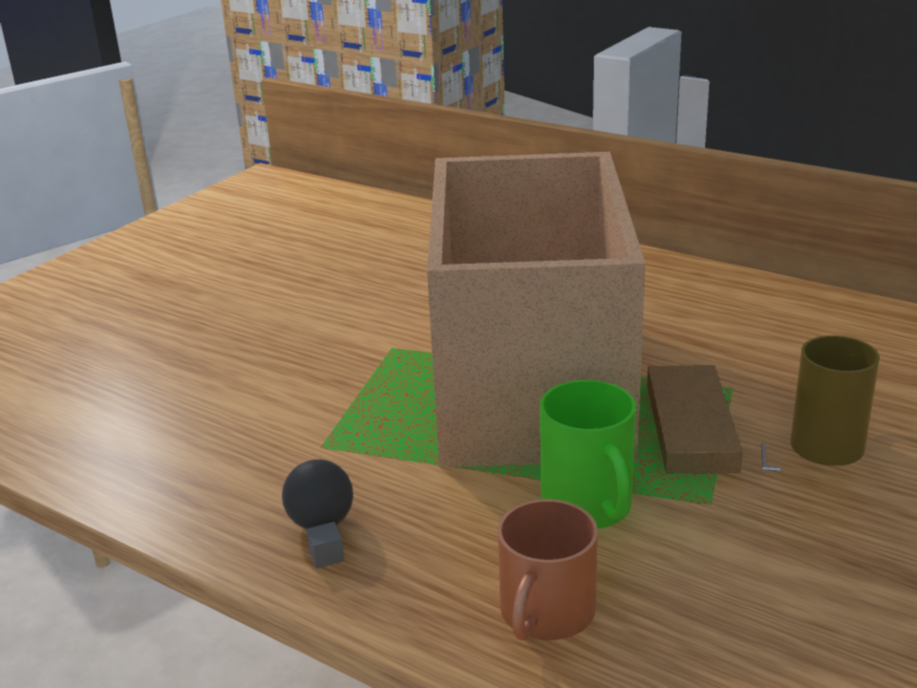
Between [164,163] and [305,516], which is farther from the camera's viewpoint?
[164,163]

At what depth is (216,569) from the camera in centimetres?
102.4

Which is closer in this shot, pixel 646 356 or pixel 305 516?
pixel 305 516

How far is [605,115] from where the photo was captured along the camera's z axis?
93.25 inches

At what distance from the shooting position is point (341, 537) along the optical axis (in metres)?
1.056

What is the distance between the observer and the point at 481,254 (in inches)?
52.97

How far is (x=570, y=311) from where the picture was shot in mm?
1058

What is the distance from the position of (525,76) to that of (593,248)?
3.581 m

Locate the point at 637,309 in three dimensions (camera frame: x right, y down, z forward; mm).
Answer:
(167, -33, 1056)

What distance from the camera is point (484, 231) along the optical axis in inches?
52.39

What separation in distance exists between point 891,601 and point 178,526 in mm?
647

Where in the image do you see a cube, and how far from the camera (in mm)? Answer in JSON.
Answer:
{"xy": [325, 545], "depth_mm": 1010}

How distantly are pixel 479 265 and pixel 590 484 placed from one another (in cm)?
22.5

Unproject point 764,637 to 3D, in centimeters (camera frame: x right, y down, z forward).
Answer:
(24.9, 23.9, 92.0)

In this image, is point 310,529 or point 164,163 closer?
point 310,529

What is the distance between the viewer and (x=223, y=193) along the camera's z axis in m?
1.838

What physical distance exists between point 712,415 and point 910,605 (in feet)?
0.937

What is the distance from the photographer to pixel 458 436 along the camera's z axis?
3.700 ft

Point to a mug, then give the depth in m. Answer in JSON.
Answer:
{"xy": [834, 399], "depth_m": 1.085}
